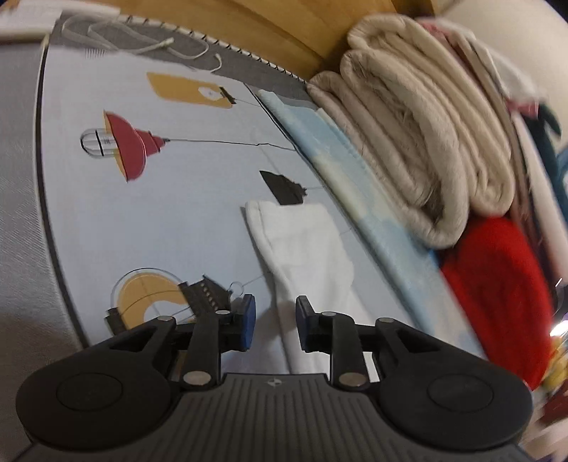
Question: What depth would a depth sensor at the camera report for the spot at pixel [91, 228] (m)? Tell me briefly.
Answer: 0.137 m.

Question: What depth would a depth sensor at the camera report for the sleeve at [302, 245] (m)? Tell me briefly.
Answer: 0.250 m.

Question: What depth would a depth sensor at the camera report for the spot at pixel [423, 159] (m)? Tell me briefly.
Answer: 0.520 m.

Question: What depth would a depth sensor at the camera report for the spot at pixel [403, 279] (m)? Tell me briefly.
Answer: 0.369 m.

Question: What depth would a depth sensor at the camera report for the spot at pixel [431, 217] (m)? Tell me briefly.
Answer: 0.523 m.

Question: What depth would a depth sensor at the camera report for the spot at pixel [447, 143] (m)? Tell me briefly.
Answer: 0.459 m.

